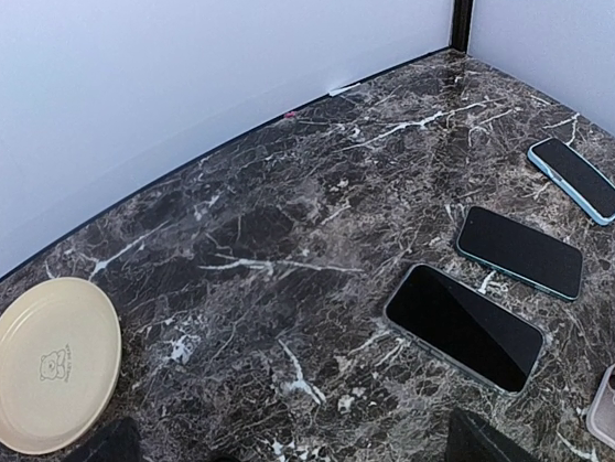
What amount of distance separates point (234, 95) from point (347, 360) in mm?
391

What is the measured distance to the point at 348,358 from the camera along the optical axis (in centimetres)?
31.4

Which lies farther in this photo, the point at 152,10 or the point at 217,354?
the point at 152,10

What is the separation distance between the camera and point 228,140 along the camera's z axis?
1.803 ft

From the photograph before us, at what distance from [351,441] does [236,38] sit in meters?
0.487

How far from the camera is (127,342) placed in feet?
1.111

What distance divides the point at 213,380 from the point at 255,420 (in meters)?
0.053

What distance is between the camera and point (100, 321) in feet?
1.107

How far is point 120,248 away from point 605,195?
2.035 feet

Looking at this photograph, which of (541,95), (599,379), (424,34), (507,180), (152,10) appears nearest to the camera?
(599,379)

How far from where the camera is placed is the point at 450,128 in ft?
1.670

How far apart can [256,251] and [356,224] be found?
0.112m

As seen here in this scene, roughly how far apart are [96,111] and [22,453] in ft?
1.319

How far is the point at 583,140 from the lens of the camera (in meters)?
0.479

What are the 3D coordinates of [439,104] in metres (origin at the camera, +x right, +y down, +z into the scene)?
(0.210, -0.200, 0.553)

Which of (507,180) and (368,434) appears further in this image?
(507,180)

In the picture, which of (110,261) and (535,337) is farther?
(110,261)

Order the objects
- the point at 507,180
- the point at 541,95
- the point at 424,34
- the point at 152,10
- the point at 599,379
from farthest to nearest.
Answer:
the point at 424,34 > the point at 541,95 > the point at 507,180 > the point at 152,10 > the point at 599,379

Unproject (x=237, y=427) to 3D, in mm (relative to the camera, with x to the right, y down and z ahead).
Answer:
(-57, 163, 281)

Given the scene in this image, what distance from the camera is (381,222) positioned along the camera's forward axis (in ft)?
1.339

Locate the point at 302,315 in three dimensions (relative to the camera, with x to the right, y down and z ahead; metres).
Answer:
(-0.004, 0.078, 0.345)

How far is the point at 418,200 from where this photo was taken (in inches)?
16.74

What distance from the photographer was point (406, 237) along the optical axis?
0.393 m
